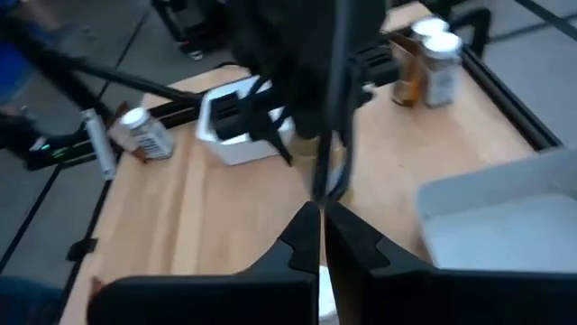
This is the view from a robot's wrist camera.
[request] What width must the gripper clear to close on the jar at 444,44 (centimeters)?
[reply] 5.1 centimeters
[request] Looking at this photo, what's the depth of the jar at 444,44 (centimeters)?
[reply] 40.5 centimeters
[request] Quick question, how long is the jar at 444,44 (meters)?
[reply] 0.110 meters
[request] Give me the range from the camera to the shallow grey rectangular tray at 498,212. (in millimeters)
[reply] 348 millimeters
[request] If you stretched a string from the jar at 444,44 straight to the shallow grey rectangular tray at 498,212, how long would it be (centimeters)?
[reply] 23.5 centimeters
